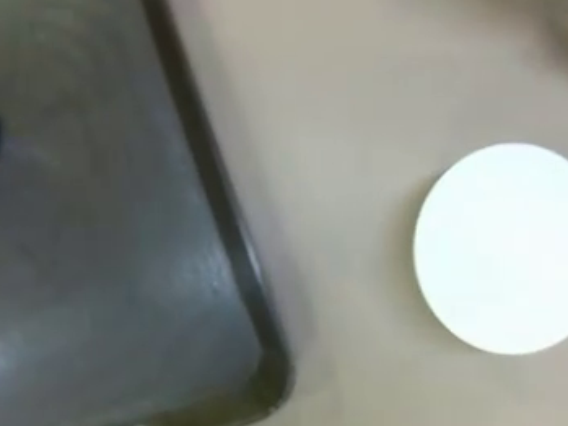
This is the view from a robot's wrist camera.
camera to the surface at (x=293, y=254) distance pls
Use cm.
35.3 cm
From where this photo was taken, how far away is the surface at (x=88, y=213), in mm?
344 mm
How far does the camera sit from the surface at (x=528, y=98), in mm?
371 mm
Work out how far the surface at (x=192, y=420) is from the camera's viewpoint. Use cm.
33.6 cm
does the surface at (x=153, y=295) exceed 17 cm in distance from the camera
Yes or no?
yes
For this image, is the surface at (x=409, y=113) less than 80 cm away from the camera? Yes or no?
yes
